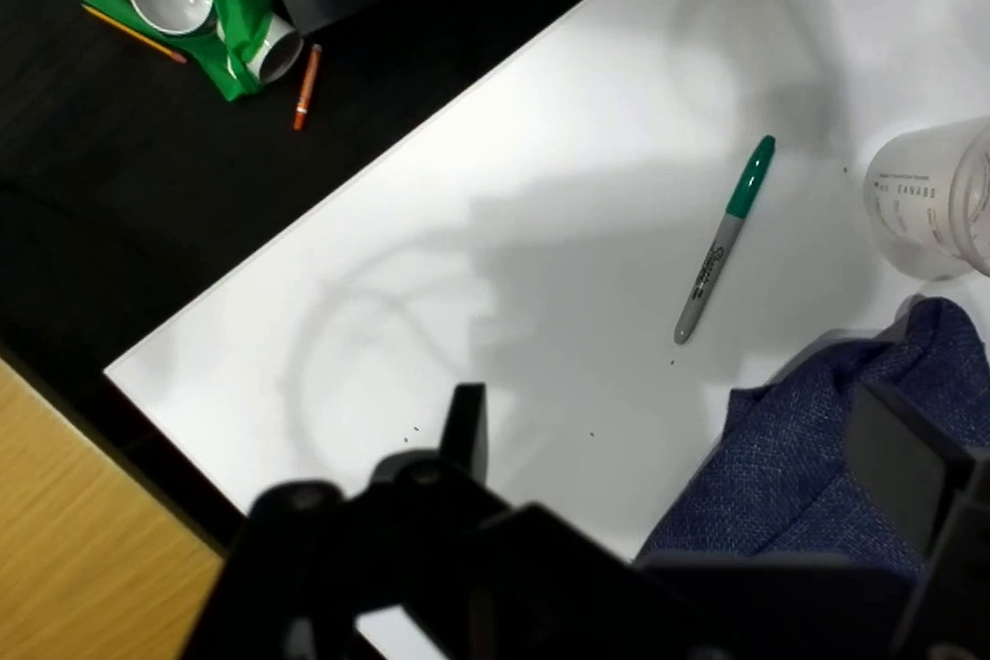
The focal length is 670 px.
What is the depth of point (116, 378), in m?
0.417
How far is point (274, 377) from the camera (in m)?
0.421
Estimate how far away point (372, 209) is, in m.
0.399
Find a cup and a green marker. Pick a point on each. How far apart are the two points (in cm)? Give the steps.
Cup: pixel (280, 51), depth ≈ 101.6 cm
Green marker: pixel (760, 159), depth ≈ 39.2 cm
Difference in the image plane ≈ 61.2 cm
Depth difference = 101.6 - 39.2 = 62.4 cm
Straight-line distance = sqrt(difference in the image plane^2 + depth difference^2) = sqrt(61.2^2 + 62.4^2) = 87.4 cm
